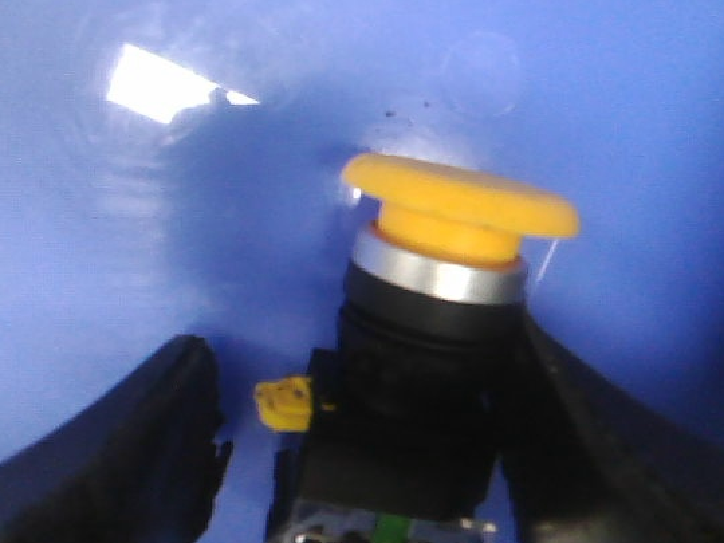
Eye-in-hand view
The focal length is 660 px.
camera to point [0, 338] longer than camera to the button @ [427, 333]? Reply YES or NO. YES
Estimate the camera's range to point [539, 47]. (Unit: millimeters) Its depth is about 125mm.
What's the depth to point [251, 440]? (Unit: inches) 5.3in or so.
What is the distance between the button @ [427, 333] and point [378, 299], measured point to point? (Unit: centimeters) Somewhere around 0.9cm.
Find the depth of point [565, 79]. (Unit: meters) Around 0.126m.
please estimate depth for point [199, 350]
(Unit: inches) Approximately 4.5in.
